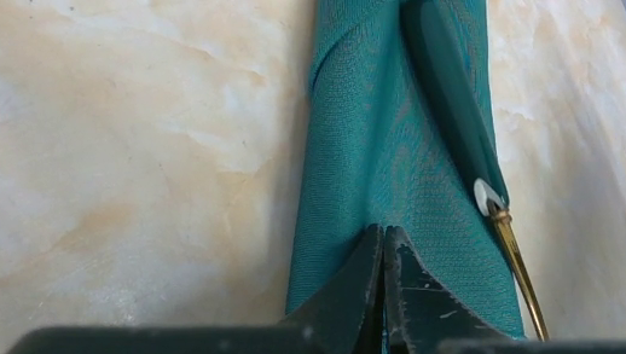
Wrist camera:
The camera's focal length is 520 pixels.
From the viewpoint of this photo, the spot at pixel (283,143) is 149 mm away.
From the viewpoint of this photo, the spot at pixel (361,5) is 165 mm away.
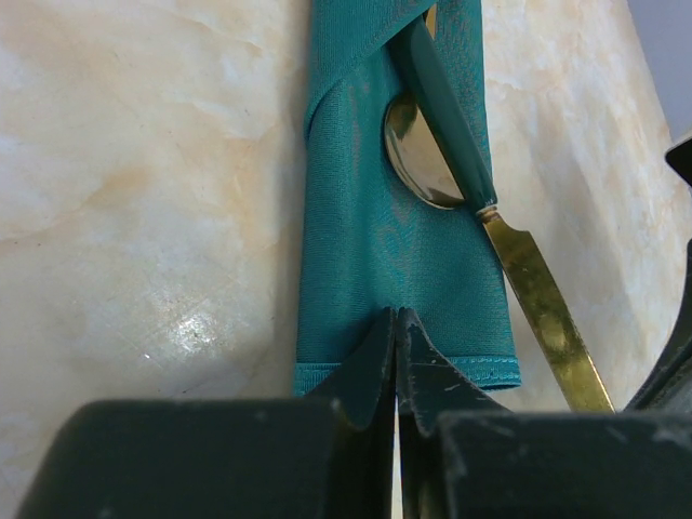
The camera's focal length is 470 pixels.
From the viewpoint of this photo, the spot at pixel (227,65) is 136 mm away.
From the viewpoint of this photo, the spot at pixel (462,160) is 160 mm away.
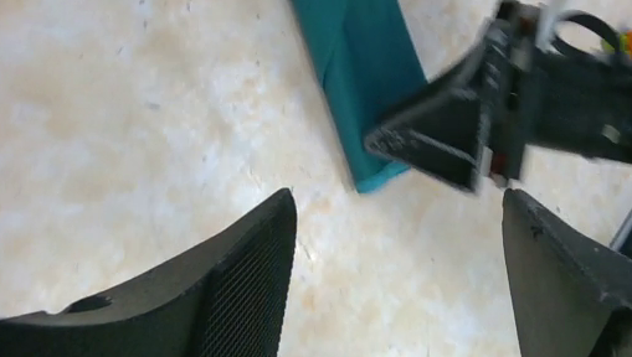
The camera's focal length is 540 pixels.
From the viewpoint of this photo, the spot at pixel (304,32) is 345 mm away.
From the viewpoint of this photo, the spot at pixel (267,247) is 121 mm away.
